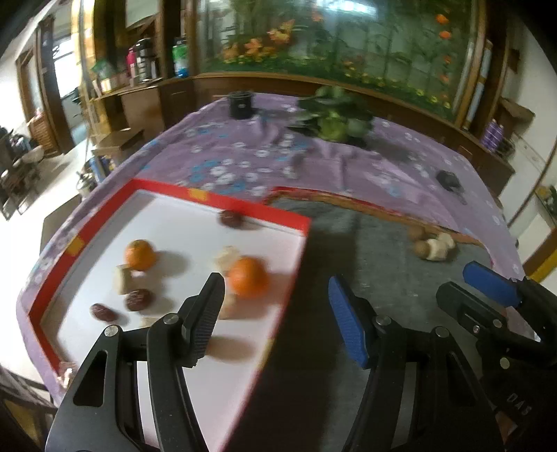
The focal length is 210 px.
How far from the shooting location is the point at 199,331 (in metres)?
0.074

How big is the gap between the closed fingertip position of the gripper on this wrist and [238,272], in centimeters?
4.4

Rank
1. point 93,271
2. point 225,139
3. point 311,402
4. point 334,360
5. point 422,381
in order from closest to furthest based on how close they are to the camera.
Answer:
point 422,381 < point 311,402 < point 334,360 < point 93,271 < point 225,139

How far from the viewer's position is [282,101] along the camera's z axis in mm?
573

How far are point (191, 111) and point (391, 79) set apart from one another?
1359mm

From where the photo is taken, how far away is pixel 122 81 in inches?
44.59

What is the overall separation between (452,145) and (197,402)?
67.84 inches

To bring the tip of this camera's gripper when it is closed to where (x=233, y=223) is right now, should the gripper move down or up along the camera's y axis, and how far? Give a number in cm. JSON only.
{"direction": "up", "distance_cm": 3.9}

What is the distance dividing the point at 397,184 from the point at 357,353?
1.048 ft

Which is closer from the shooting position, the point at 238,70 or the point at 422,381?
the point at 422,381

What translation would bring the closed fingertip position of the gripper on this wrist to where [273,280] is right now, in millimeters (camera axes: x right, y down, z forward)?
(-2, 14, 64)

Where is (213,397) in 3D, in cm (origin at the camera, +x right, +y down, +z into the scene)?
(-4.7, 12.9, 11.9)

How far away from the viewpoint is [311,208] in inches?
10.26

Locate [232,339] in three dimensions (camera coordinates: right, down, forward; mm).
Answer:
(-35, 91, 154)

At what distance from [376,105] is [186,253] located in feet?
4.344

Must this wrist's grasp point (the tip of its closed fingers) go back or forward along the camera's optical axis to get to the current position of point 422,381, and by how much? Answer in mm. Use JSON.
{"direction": "back", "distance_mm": 82}

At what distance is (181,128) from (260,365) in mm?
478

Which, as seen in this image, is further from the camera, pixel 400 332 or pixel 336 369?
pixel 336 369

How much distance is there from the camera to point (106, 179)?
0.291 m

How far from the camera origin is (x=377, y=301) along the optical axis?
0.190 m

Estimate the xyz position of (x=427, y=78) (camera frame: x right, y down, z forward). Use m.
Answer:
(0.953, -0.940, 0.843)

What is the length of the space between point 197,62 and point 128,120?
0.718 metres

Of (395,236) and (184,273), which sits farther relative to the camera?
(395,236)

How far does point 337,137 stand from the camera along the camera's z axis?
0.380 metres

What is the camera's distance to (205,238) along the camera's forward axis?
0.224 metres

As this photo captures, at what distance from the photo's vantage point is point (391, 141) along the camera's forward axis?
45.8cm

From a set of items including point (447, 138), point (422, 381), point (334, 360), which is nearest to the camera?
point (422, 381)
